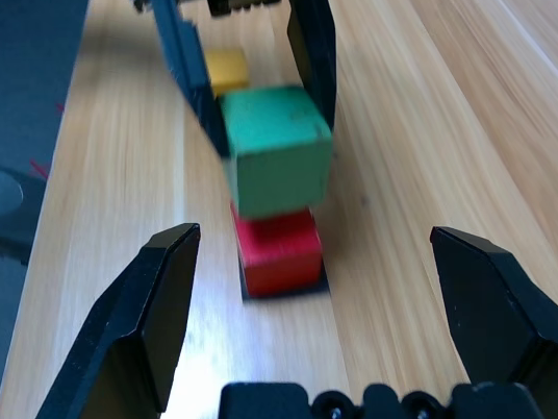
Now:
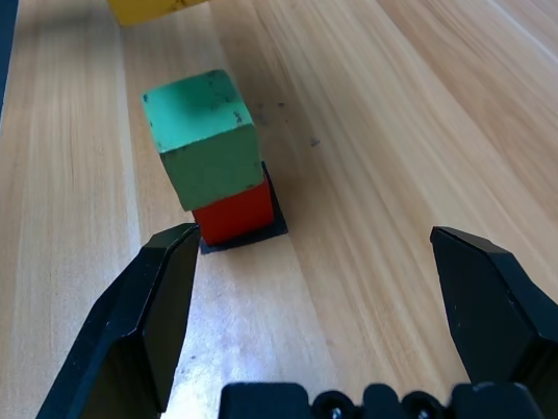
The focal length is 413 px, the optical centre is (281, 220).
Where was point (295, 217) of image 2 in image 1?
[338, 279]
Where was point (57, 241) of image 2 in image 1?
[104, 265]
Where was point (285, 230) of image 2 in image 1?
[327, 292]
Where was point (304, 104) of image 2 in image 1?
[358, 157]
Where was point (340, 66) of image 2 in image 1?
[398, 120]
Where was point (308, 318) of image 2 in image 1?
[340, 387]
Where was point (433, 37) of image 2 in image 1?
[494, 103]
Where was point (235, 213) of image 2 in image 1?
[283, 270]
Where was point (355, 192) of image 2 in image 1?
[399, 260]
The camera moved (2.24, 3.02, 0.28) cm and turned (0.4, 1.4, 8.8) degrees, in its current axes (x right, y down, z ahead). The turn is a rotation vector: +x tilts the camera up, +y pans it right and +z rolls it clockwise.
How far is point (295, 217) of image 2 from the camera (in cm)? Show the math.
In image 1: (338, 279)
Lens distortion: small
With the camera's turn undone = (338, 279) rotated by (-0.4, -1.4, -8.8) degrees = (336, 273)
Parallax in y = 273 − 217 = 56 px
Pixels from centre = 273 − 220 = 53 px
Depth = (focal length × move down − pixels from centre × move ahead) ÷ parallax = (413 × 3.02 − 53 × 0.28) ÷ 56 = (1247.26 − 14.84) ÷ 56 = 1232.42 ÷ 56 = 22.0 cm
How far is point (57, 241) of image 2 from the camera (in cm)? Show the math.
In image 1: (104, 265)
Lens distortion: small
With the camera's turn undone = (104, 265) rotated by (-0.4, -1.4, -8.8) degrees = (101, 296)
Parallax in y = 296 − 241 = 55 px
Pixels from centre = 296 − 220 = 76 px
Depth = (focal length × move down − pixels from centre × move ahead) ÷ parallax = (413 × 3.02 − 76 × 0.28) ÷ 55 = (1247.26 − 21.28) ÷ 55 = 1225.98 ÷ 55 = 22.3 cm
